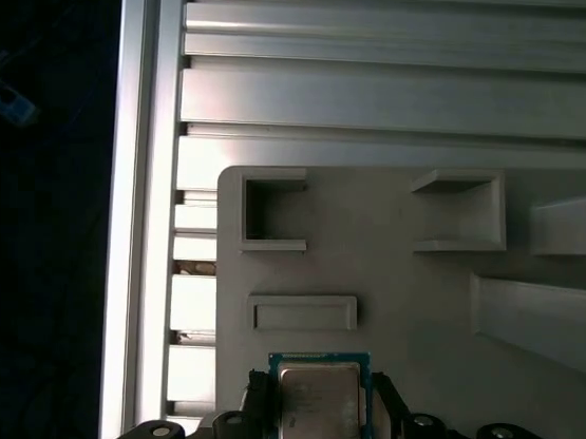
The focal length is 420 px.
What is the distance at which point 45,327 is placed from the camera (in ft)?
3.356

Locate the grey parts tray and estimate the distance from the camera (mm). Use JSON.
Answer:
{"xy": [393, 278], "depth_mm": 231}

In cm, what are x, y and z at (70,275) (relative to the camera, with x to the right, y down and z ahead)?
(-56.1, 14.2, 103.5)

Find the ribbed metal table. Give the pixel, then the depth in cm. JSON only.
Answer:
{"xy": [393, 87], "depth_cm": 24.6}

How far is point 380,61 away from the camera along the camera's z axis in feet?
0.812

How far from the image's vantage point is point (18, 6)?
1087 millimetres

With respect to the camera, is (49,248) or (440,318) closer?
(440,318)

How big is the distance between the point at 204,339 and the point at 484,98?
215 mm

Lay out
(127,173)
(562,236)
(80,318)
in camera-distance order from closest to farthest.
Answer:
1. (562,236)
2. (127,173)
3. (80,318)

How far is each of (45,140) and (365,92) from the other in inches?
41.86

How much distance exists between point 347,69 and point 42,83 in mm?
1100

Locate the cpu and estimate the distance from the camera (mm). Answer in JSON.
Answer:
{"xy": [317, 414], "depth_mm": 146}

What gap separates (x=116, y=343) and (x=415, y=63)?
0.774 ft

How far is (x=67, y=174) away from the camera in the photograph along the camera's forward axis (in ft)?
3.456

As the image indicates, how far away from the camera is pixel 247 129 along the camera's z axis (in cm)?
24.5

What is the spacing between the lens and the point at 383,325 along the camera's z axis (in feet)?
0.752

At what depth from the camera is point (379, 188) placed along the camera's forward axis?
0.767 feet

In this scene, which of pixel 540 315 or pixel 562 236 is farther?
pixel 562 236

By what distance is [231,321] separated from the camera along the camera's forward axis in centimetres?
22.7

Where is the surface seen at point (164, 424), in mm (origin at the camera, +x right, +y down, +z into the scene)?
(-35, 56, 110)
